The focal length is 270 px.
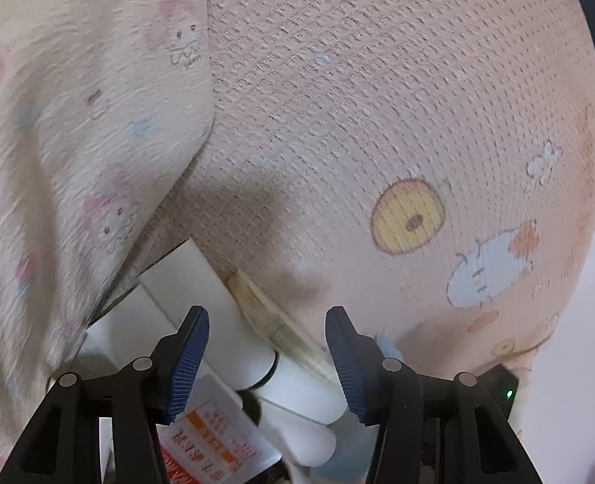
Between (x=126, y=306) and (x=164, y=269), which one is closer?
(x=126, y=306)

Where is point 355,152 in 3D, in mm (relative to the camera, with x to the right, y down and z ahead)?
(35, -53, 151)

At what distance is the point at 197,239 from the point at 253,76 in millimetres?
109

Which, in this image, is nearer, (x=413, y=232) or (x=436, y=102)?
(x=436, y=102)

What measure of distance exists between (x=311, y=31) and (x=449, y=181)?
13.3cm

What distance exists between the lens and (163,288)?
13.0cm

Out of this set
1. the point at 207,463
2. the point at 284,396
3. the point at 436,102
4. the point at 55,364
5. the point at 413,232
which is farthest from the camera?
the point at 413,232

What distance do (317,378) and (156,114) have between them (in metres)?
0.197

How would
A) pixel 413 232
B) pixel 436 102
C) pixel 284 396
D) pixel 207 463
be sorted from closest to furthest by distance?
pixel 207 463
pixel 436 102
pixel 284 396
pixel 413 232

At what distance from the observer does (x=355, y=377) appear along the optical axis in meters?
0.079

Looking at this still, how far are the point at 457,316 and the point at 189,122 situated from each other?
383 mm

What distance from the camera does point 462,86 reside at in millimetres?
128

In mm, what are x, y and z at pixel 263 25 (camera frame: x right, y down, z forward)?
(-14, -110, 104)

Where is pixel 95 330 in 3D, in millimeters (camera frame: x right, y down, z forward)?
(-98, 44, 100)

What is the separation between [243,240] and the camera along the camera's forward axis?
178 millimetres

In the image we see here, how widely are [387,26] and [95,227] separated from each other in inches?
7.02

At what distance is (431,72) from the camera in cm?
12.4

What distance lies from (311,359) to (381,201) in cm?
11.5

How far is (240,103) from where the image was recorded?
0.129m

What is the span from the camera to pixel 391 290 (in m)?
0.236

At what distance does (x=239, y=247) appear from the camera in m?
0.180

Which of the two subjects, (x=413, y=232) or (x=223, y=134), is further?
(x=413, y=232)

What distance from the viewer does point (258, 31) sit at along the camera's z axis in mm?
106
